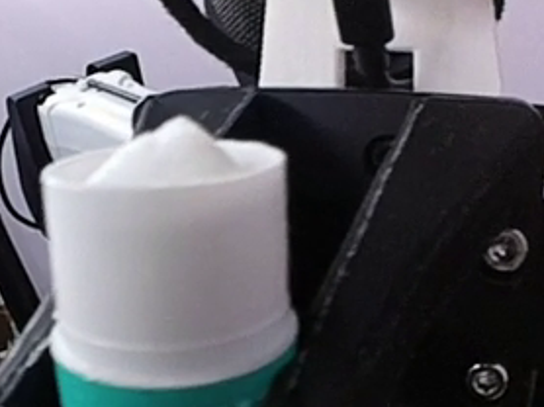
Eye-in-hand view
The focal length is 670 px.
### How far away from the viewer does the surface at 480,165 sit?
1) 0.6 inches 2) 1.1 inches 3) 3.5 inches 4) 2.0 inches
3) 3.5 inches

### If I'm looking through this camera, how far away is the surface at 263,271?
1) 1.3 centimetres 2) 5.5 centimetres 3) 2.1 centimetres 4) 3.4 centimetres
2) 5.5 centimetres

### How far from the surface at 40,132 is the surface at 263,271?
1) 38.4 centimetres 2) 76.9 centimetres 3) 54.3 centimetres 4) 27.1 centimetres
1) 38.4 centimetres

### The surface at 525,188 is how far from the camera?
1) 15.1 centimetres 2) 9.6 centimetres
2) 9.6 centimetres

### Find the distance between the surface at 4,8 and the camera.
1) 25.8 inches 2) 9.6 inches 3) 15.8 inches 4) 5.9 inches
1) 25.8 inches

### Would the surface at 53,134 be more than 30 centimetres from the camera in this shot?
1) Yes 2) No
1) Yes

